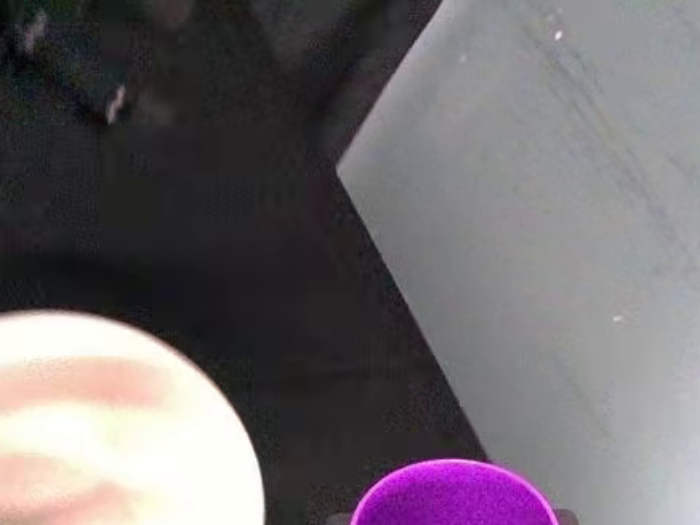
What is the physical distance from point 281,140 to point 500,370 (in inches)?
16.35

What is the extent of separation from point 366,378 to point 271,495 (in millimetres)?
116

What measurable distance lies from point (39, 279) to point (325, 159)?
295 millimetres

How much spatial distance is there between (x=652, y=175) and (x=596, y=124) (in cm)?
9.2

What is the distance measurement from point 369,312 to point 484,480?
338 mm

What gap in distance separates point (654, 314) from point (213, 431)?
545 millimetres

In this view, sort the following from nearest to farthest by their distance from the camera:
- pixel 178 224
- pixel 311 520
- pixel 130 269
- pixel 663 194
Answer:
1. pixel 311 520
2. pixel 130 269
3. pixel 178 224
4. pixel 663 194

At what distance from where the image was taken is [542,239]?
0.756 metres

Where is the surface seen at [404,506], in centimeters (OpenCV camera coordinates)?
(1.4, 6.2, 15.6)

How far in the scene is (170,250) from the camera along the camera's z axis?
42.8 cm

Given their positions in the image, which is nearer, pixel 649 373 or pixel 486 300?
pixel 649 373

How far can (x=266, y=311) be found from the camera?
43.7cm

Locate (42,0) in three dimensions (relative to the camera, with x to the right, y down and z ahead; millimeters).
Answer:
(-142, -122, 315)

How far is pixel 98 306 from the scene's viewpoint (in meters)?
0.376

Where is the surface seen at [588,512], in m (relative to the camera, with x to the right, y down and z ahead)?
(0.280, 0.294, 0.700)

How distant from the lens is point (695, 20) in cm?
63.8

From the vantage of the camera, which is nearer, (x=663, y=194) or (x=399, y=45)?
(x=663, y=194)

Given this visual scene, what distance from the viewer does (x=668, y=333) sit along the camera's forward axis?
0.641 metres

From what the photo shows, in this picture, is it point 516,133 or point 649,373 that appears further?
point 516,133

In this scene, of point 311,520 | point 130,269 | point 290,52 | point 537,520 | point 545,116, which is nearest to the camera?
point 537,520

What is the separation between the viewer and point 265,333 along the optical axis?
42.4 cm

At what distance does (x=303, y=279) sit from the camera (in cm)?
47.5

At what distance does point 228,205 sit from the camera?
483mm
